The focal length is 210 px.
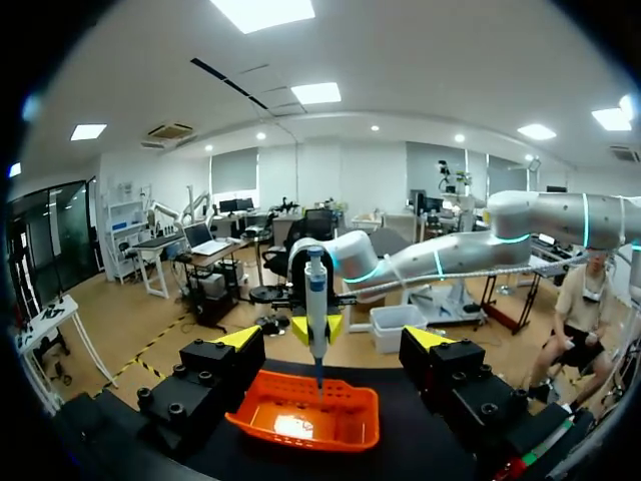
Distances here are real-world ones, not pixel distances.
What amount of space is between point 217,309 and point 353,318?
1.515 metres

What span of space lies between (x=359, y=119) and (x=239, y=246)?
9.454 feet

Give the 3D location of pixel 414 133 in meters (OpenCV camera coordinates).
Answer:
(1.741, -2.442, 3.717)

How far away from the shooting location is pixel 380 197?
16.079 feet

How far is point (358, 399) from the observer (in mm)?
396

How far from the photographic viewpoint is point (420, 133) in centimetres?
363.7

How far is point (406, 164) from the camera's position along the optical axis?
461.8cm

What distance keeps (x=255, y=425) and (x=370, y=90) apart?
3.183m

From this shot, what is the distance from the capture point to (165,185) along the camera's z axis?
3.727m

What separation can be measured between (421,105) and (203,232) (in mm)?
3399

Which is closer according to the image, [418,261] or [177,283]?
[418,261]

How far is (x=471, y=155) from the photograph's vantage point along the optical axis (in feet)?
13.956

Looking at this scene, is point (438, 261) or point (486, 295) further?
point (486, 295)

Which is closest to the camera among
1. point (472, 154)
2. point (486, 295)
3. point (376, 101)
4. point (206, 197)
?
point (486, 295)

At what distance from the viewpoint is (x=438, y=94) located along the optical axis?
196.3cm

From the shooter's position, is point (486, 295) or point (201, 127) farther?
point (201, 127)

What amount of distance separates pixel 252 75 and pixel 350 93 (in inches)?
52.35

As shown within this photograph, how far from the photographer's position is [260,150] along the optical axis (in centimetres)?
493.7

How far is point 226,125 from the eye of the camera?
3108 millimetres

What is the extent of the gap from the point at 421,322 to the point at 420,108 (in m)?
3.040

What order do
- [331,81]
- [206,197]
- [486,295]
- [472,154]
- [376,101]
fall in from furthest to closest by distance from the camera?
[472,154] > [206,197] > [376,101] > [486,295] > [331,81]

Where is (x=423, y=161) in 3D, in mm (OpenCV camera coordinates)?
(2262, -2176, 4541)

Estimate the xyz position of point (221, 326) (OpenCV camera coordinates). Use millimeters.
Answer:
(-1098, 762, 1851)
